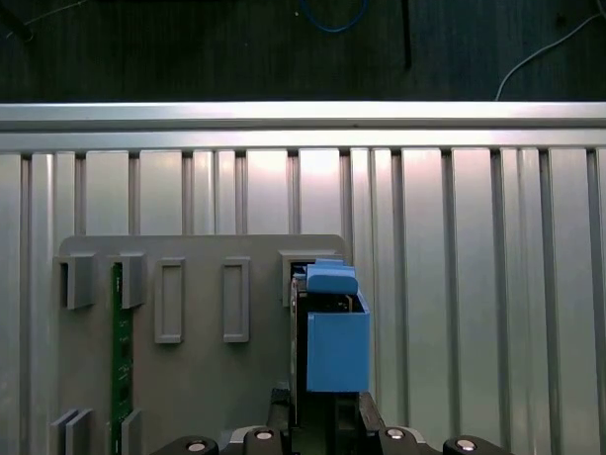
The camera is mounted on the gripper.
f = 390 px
1. Now determine: pixel 490,44 or pixel 480,230, which is farther from the camera?
pixel 490,44
2. Does the gap between the lens and pixel 23,320 exceed 20 centimeters? True or false?
True.
3. Range to pixel 60,226? I need it in centimeters. Round it. Number only.
28
4. If I'm looking through this camera, how far away is pixel 101,318? I need it in centimeters. Round it. Number only.
27
5. distance camera pixel 119,402
I need it in centimeters. Round it. Number only.
26
